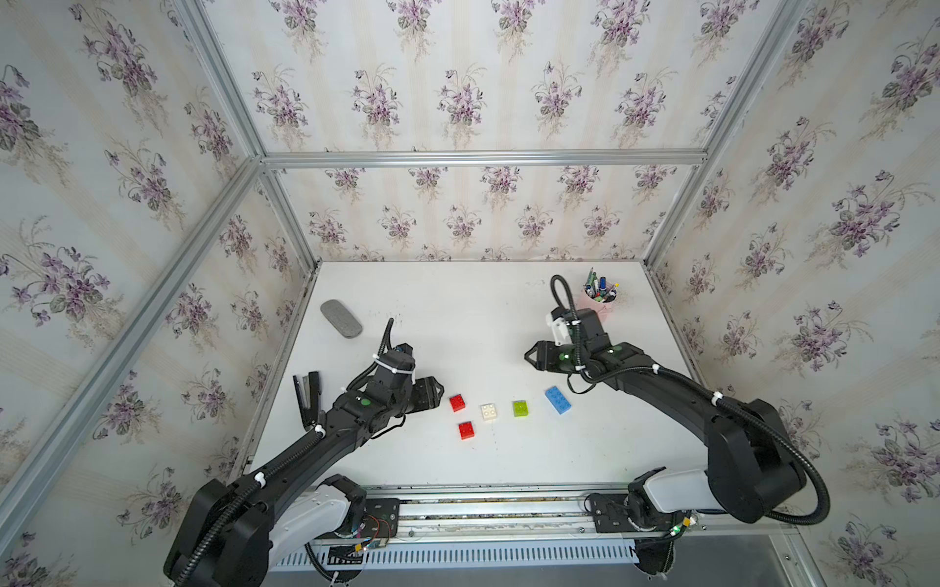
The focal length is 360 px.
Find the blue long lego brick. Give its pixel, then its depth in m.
(561, 403), 0.895 m
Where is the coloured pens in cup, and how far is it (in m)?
(596, 287), 1.026 m
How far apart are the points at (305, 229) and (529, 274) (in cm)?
74.5
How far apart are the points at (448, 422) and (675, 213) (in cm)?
91.1
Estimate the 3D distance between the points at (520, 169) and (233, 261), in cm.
79.1
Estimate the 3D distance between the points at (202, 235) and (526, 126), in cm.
78.8
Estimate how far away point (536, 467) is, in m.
0.810
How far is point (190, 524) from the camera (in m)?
0.407
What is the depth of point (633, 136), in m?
0.952
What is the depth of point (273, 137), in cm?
92.1
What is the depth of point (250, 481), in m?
0.426
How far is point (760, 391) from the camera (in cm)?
83.3
